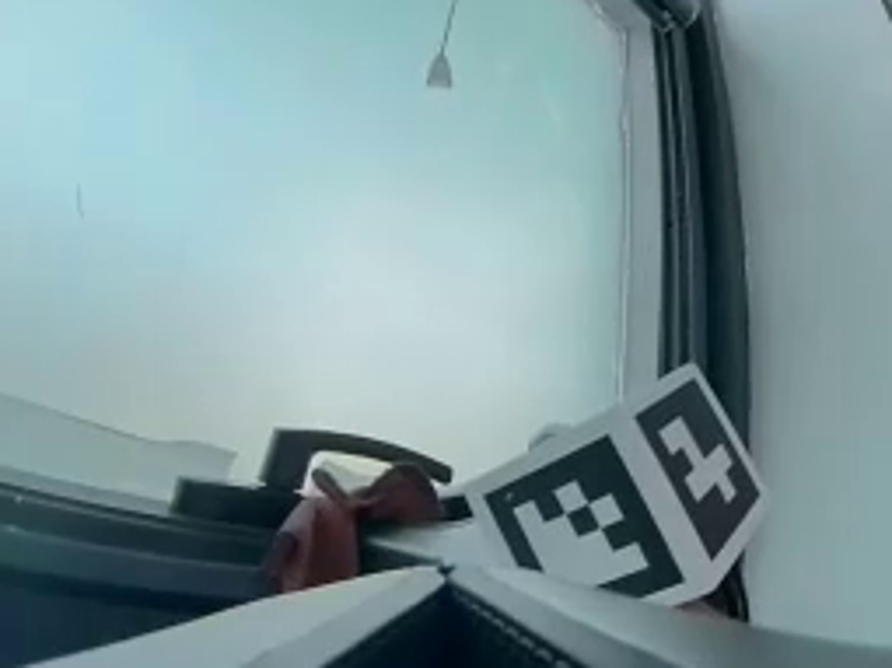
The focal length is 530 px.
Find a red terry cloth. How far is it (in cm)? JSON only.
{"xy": [320, 547], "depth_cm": 22.4}
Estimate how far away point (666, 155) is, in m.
0.63
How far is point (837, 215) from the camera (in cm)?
51.3
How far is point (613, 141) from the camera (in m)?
0.66
